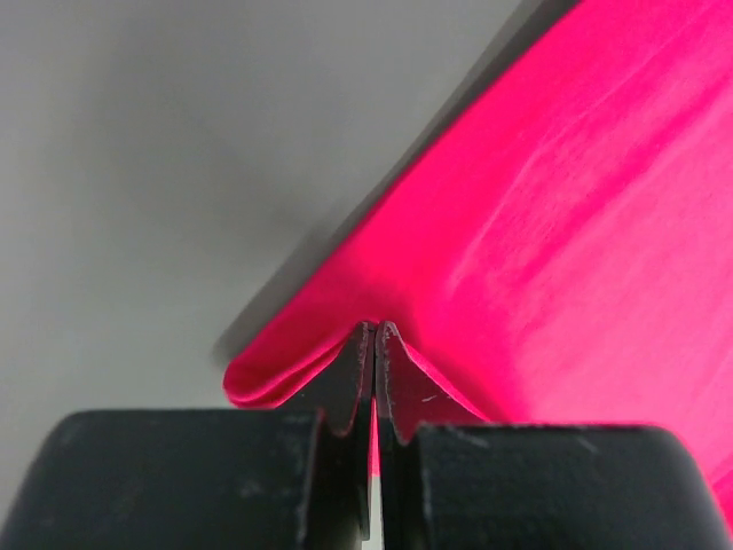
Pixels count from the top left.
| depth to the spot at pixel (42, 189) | 0.128 m |
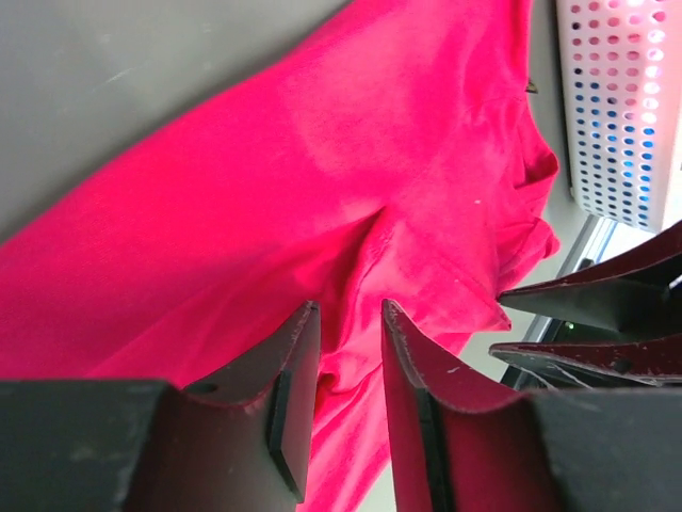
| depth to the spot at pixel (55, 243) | 0.105 m |
